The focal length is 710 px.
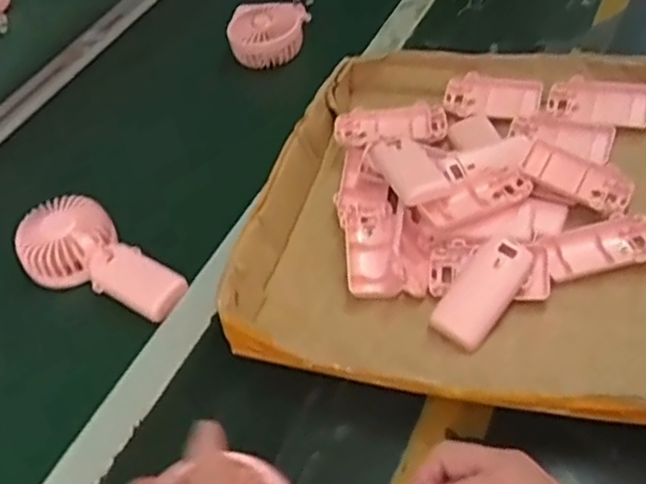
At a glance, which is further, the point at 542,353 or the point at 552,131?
the point at 552,131

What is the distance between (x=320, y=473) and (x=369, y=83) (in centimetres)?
40.4

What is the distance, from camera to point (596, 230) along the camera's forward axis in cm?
57.8

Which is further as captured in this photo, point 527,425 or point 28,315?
point 28,315

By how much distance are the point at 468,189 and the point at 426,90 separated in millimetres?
167

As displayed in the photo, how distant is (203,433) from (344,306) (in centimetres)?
20.6

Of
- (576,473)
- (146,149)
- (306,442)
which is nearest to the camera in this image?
(576,473)

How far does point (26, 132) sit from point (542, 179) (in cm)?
60.5

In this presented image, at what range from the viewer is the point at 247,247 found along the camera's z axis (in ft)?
1.92

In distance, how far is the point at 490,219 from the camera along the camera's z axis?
1.930 feet

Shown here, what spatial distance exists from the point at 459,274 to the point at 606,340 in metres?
0.12

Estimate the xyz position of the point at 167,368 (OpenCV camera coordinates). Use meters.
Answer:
(-0.127, 0.103, 0.583)

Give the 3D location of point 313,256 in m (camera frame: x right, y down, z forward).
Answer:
(-0.008, 0.013, 0.626)

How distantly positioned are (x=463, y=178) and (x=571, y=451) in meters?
0.24

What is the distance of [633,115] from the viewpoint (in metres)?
0.66

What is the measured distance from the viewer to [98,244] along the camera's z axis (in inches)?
25.66

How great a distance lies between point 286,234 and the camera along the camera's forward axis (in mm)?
638

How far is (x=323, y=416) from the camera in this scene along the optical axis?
0.53 m

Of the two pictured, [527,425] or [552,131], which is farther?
[552,131]

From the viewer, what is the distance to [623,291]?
0.54 metres

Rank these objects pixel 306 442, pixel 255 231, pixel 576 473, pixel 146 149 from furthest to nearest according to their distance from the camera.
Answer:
pixel 146 149 → pixel 255 231 → pixel 306 442 → pixel 576 473

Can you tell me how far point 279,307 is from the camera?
585mm

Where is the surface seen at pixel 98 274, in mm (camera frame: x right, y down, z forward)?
(-199, 29, 632)
